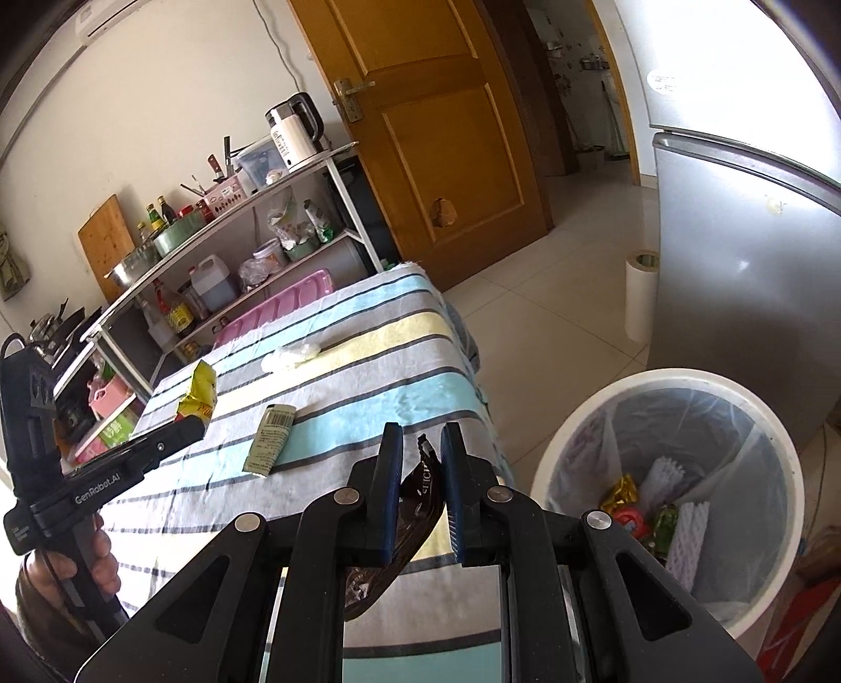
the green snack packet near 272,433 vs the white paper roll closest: green snack packet
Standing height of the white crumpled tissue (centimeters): 2.3
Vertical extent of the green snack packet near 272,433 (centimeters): 1.9
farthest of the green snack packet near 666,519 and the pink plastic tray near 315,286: pink plastic tray
